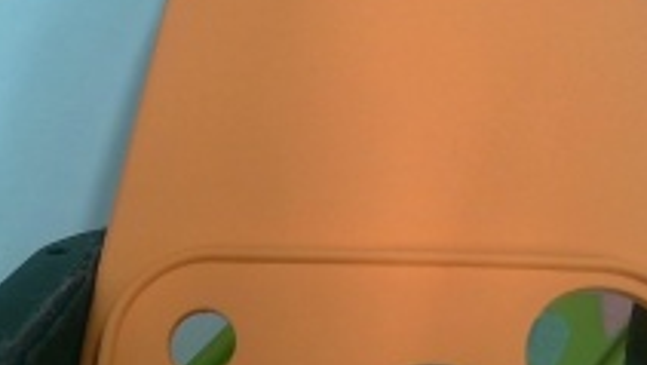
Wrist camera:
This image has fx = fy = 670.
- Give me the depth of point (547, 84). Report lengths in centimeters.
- Approximately 8.6 cm.
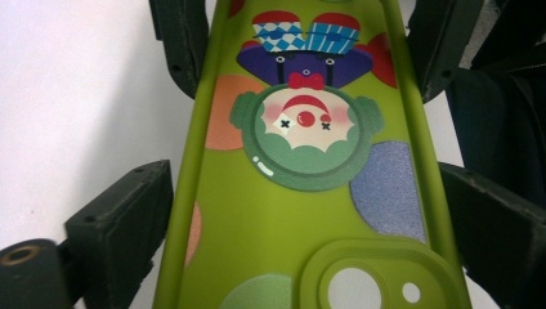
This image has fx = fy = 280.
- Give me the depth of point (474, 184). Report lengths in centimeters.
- Approximately 6.6 cm.
